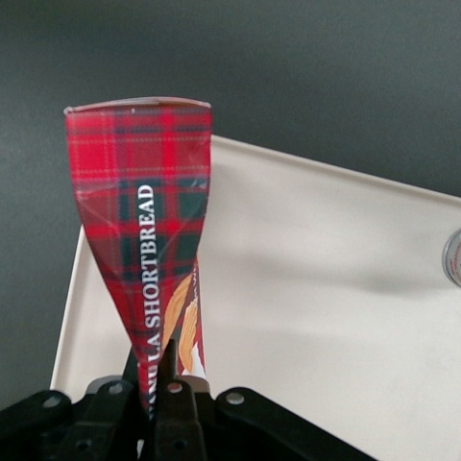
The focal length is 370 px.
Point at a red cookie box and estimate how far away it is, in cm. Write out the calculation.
Position in the image: (142, 258)
Edge pixels: (138, 99), (138, 359)
Span in the image = 359 − 99 = 260 px
Real span ≈ 7.6 cm
Distance from the camera = focal length × real span / span in the image = 370 × 7.6 / 260 = 10.8 cm
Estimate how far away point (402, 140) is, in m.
0.291
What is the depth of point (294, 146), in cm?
28.0
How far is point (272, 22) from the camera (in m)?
0.270
